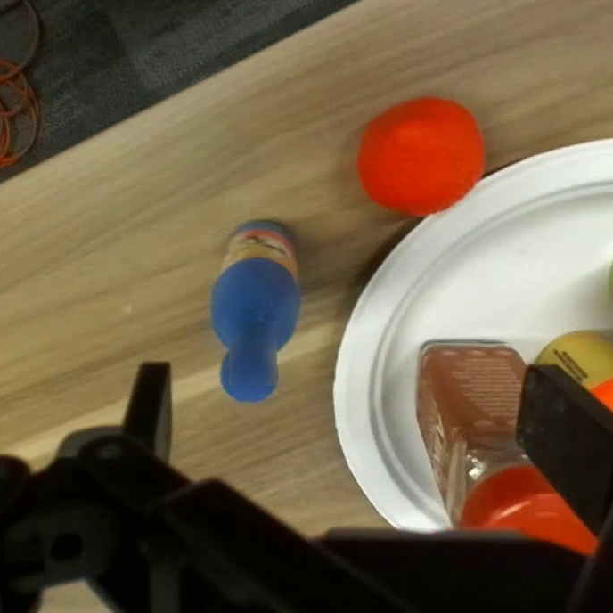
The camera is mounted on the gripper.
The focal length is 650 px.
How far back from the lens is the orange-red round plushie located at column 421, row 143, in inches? 8.9 in
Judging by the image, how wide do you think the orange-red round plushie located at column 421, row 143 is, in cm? 4.4 cm
